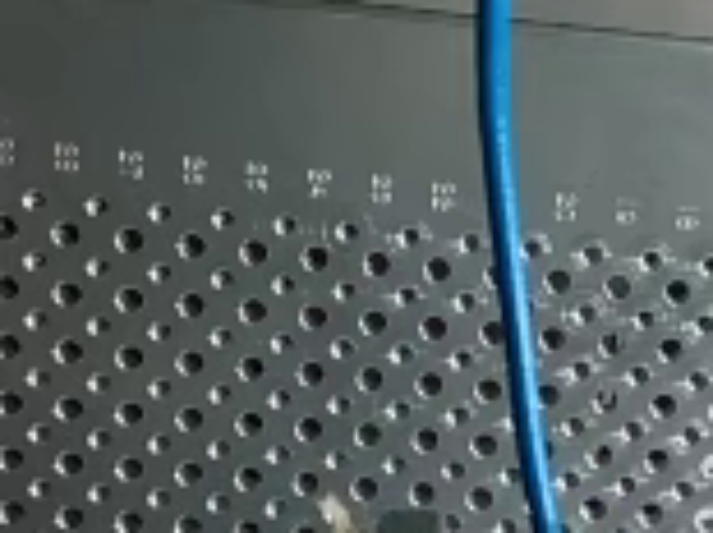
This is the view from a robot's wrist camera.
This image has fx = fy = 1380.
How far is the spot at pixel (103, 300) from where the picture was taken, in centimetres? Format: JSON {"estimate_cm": 47.6}
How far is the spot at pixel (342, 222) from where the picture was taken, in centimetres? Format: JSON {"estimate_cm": 45.9}
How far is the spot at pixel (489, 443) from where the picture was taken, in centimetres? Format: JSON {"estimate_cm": 47.2}
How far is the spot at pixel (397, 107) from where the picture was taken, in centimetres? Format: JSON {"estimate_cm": 44.8}
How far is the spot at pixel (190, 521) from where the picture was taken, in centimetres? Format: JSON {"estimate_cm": 49.3}
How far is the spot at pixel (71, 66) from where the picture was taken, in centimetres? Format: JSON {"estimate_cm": 46.1}
